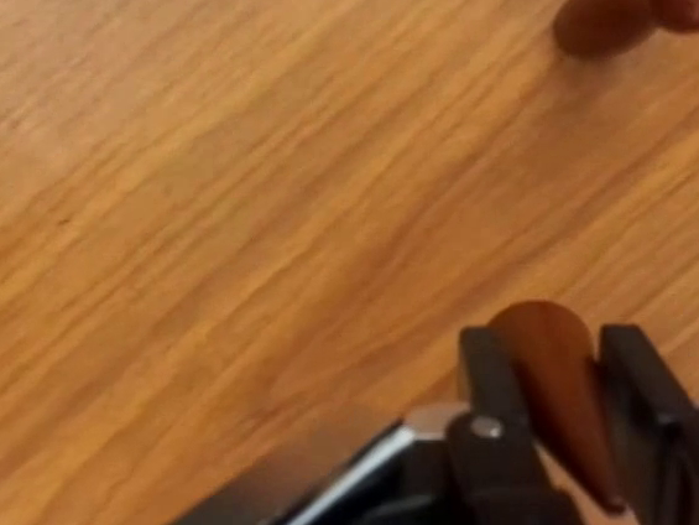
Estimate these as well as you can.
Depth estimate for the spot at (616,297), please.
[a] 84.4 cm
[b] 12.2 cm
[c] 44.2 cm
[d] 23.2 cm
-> d
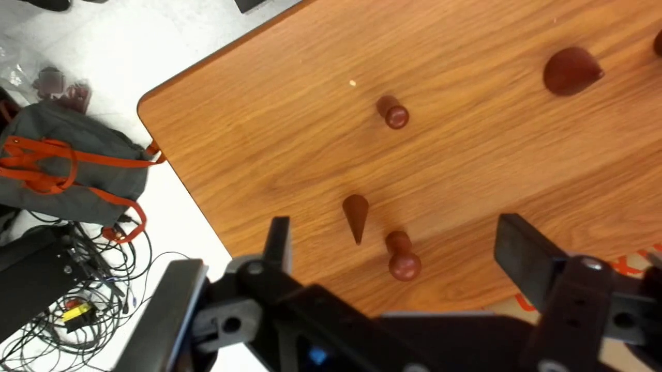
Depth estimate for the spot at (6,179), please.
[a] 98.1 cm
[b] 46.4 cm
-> a
